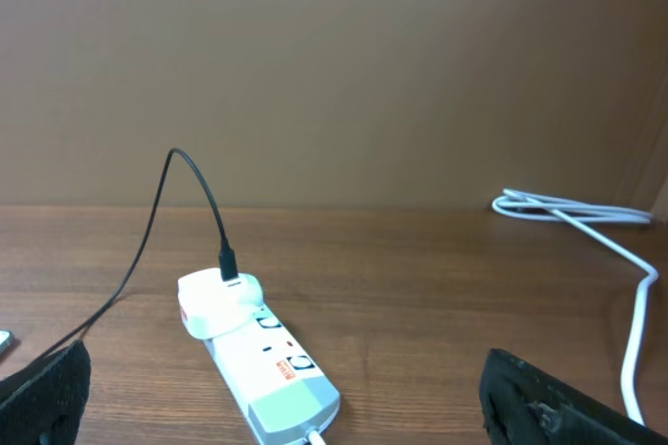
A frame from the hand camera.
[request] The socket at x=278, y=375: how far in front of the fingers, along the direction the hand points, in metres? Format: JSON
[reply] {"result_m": 0.154}
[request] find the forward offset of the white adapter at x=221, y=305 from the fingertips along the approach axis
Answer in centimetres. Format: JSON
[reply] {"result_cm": 20.1}
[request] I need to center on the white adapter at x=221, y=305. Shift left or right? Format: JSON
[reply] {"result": "left"}
